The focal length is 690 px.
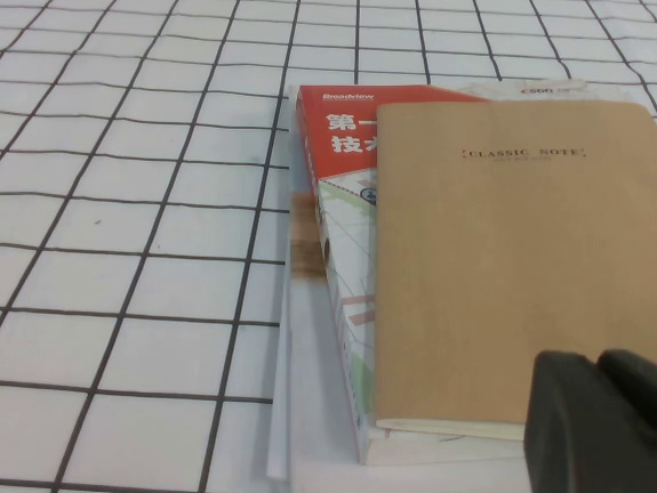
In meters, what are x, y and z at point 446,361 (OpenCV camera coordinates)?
(0.040, 0.039, 0.238)

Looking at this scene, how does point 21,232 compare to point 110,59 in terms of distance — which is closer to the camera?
point 21,232

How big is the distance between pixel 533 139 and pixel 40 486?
0.872ft

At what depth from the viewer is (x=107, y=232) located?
0.336 m

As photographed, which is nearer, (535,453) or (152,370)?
(535,453)

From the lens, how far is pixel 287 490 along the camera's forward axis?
0.769 ft

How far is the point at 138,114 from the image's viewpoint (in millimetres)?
420

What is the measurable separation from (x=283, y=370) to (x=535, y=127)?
18.6cm

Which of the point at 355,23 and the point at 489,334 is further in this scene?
the point at 355,23

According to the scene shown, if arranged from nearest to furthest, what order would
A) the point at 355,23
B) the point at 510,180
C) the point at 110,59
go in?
the point at 510,180 → the point at 110,59 → the point at 355,23

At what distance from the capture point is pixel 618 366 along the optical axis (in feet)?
0.343

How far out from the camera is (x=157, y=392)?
264 millimetres

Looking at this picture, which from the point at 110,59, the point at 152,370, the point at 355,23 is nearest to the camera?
the point at 152,370

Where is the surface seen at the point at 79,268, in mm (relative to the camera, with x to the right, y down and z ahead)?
(-113, 10, 315)

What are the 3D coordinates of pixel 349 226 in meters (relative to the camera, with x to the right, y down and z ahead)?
(0.009, -0.009, 0.306)

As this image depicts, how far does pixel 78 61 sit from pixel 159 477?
0.328 metres

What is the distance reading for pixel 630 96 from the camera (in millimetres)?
437

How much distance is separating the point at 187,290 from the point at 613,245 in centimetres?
18.1

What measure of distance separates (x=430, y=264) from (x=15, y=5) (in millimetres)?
429

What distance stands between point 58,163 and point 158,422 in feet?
0.607

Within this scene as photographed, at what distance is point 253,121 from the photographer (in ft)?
1.373

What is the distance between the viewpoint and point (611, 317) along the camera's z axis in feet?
0.835

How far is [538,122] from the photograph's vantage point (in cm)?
36.0
